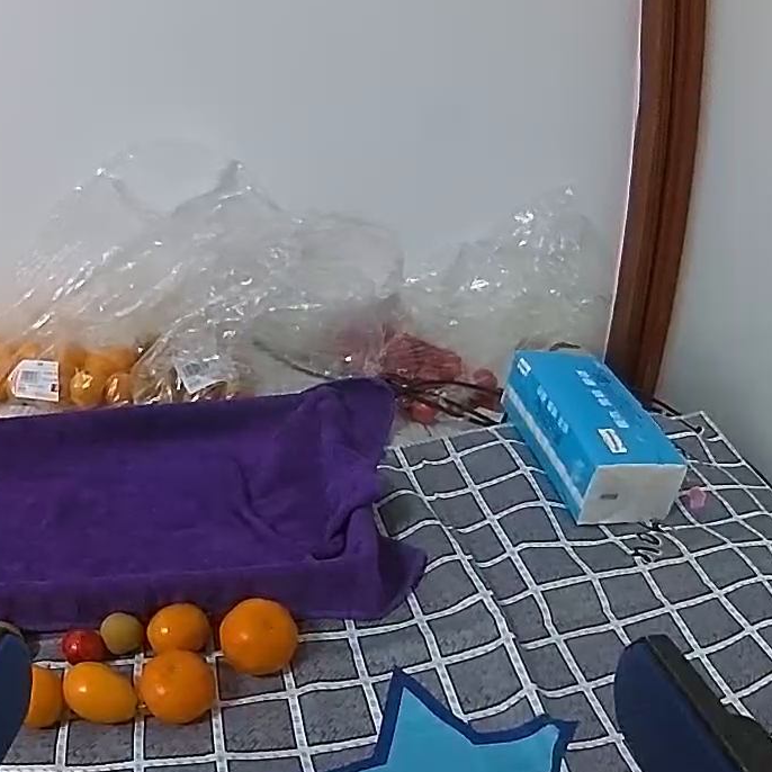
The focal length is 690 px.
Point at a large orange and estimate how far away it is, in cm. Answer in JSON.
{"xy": [254, 629], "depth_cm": 36.7}
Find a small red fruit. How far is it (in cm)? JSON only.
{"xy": [80, 645], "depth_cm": 37.1}
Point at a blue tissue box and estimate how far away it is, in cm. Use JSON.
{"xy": [604, 451], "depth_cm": 45.6}
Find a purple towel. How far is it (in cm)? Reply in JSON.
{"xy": [42, 523], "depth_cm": 48.1}
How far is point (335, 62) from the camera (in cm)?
60.4
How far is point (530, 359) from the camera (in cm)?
55.2
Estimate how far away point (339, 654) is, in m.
0.390
